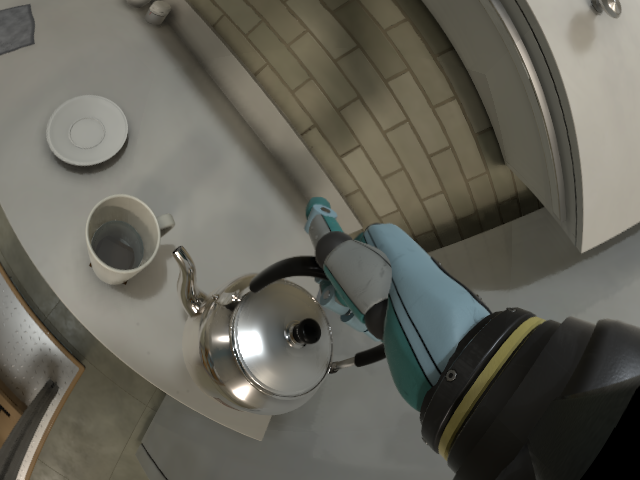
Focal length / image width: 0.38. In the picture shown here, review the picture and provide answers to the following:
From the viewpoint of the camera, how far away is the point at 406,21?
357 millimetres

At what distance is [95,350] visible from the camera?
2.105 ft

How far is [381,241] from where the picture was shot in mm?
119

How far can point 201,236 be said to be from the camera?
38.4 cm

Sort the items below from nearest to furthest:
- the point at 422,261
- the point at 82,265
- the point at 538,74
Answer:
the point at 422,261 < the point at 538,74 < the point at 82,265

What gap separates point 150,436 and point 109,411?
0.218 meters

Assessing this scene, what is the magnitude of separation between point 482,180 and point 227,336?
651 mm

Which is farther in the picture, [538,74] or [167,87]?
[167,87]

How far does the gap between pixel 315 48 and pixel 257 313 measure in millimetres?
569

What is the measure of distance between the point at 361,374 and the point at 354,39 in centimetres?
71.4

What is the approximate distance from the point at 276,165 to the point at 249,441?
700 mm

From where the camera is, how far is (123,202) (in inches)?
7.94

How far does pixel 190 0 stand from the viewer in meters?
0.383

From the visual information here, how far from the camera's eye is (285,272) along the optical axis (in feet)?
0.482

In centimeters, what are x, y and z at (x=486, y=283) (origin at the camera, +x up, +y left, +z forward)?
(-8.6, -32.8, 40.0)

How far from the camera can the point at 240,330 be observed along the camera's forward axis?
0.173m

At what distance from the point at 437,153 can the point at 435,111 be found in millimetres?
106

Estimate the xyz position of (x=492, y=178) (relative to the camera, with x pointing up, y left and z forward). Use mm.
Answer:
(160, -449, 513)

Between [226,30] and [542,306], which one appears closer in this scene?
[542,306]

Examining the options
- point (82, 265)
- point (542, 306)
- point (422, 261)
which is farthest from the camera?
point (542, 306)

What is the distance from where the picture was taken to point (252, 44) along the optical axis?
0.465 m

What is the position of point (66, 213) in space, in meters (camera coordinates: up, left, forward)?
(0.036, 0.341, 0.201)

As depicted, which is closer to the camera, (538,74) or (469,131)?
(538,74)
